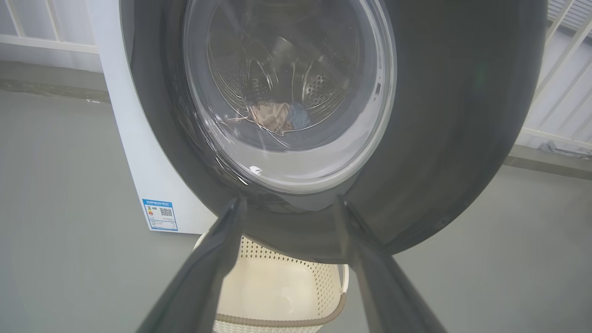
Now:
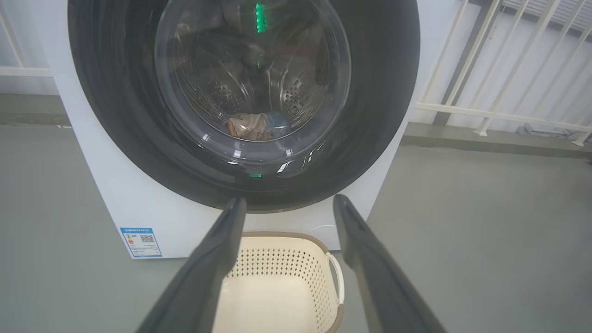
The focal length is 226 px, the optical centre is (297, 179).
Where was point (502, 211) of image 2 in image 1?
[514, 225]
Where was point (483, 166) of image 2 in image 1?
[499, 179]
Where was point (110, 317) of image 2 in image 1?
[126, 281]
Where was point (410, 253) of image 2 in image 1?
[416, 255]
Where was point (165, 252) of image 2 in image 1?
[180, 227]
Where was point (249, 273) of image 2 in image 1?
[257, 255]
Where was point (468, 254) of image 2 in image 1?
[474, 263]
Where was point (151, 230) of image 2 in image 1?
[170, 204]
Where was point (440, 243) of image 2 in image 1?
[446, 250]
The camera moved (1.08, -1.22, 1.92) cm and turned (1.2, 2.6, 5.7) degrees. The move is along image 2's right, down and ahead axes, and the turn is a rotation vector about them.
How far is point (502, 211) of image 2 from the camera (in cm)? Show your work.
Match in image 1: (514, 225)
Lens distortion: too large to triangulate
Depth ≈ 99.1 cm
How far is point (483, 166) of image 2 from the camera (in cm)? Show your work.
Match in image 1: (499, 179)
Lens distortion: small
Without the rotation = (499, 179) rotated by (-1.2, -2.6, -5.7) degrees = (480, 165)
Disparity in x = 480 - 483 = -3 px, too small to triangulate
Depth ≈ 134.8 cm
